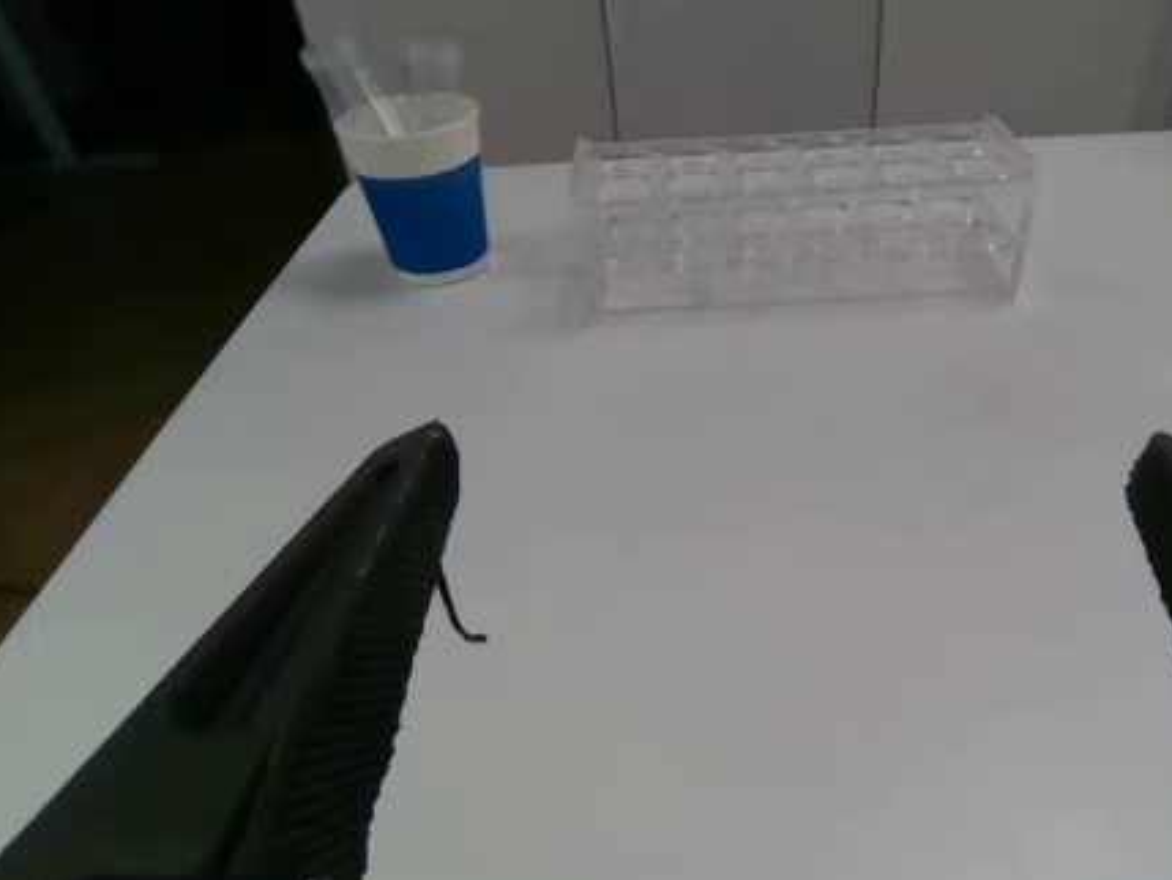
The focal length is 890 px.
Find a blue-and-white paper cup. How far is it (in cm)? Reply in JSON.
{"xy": [419, 168], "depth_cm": 47.4}
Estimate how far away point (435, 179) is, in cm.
48.1
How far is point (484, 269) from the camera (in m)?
0.54
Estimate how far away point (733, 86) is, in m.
1.32
